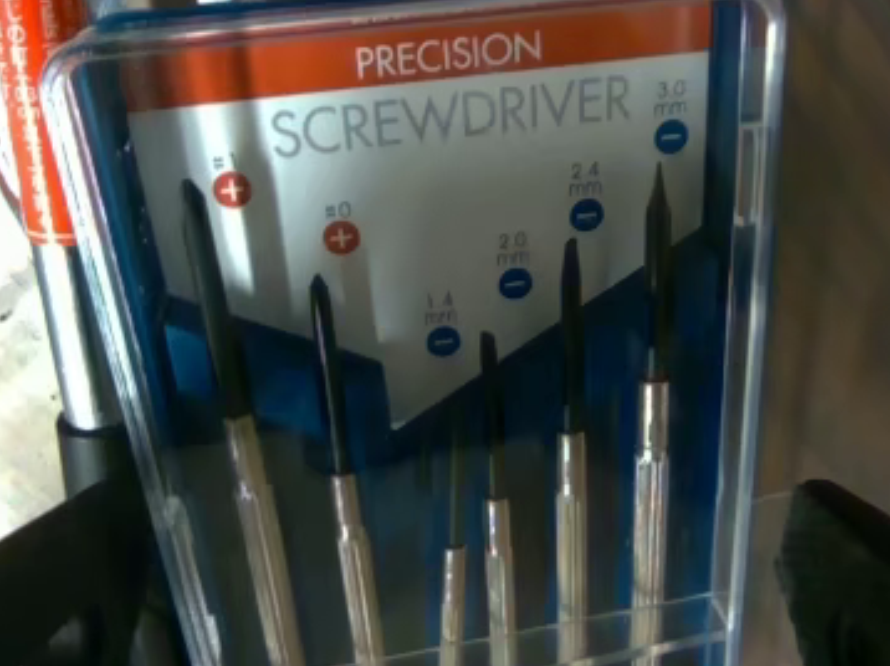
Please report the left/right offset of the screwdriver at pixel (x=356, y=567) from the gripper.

Roughly 0.011 m to the left for the screwdriver at pixel (x=356, y=567).

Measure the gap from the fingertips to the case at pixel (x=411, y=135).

About 0.049 m.

